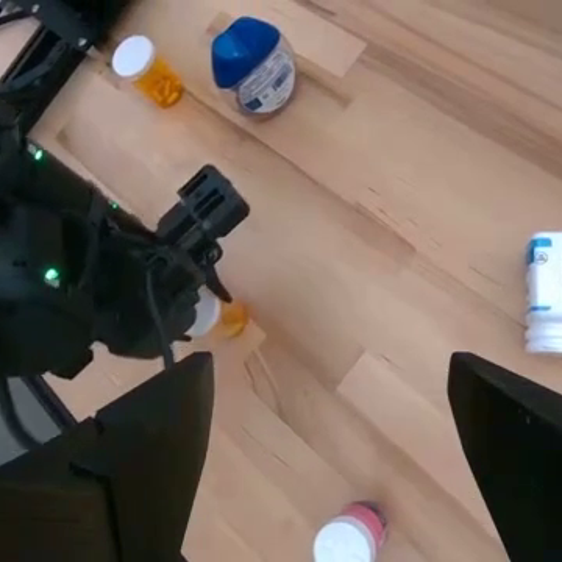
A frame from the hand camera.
1. As the camera sees it, are both 'the gripper isn't left of the white bottle located at (559, 311)' and 'the white bottle located at (559, 311) isn't right of the gripper' true?
No.
2. Which side of the blue-topped bottle located at (250, 49), right or left in the image, would need padding to protect it from a sideways knock against the white bottle located at (559, 311)?
Right.
3. For a loop over y counting down from height-1 in top-left-origin pixel coordinates, which is reached first, the blue-topped bottle located at (250, 49) or the white bottle located at (559, 311)?
The white bottle.
4. Gripper shoves the blue-topped bottle located at (250, 49) sideways, camera view: which way does it go, right or left?
Left.
